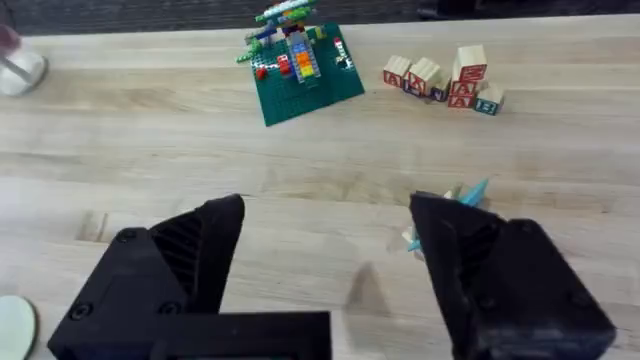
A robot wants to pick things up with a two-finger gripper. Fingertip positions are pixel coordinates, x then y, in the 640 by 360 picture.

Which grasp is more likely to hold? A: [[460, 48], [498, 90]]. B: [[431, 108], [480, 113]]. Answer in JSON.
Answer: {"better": "A", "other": "misses"}

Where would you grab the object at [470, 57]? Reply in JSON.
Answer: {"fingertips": [[444, 74], [491, 77]]}

